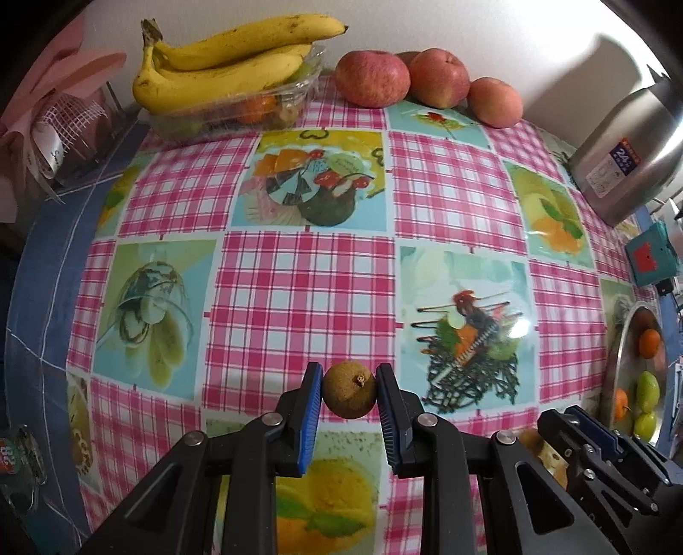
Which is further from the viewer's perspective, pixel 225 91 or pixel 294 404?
pixel 225 91

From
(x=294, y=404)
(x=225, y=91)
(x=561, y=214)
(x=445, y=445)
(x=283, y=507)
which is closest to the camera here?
(x=445, y=445)

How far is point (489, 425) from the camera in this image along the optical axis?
0.150m

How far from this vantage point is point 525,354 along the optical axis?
16.5cm

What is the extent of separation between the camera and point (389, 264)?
175 mm

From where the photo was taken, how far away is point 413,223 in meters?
0.184

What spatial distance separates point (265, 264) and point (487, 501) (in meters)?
0.173

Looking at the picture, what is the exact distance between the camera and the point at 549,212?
0.202 meters

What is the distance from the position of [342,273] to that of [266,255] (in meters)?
0.053

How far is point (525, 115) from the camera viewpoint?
24.9cm

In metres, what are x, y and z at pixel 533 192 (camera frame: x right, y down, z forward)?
(0.197, -0.114, 0.207)

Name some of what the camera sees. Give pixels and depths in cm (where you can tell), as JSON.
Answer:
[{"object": "clear plastic tray", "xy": [273, 107]}, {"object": "small brown round fruit", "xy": [349, 395], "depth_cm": 10.3}]

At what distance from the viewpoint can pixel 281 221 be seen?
7.01 inches

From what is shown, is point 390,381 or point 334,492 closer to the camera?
point 390,381

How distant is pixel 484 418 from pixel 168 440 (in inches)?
8.73

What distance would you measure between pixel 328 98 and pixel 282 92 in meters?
0.086

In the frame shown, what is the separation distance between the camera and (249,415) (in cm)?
14.4

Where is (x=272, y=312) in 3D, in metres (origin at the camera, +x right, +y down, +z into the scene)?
(-0.047, 0.007, 0.163)
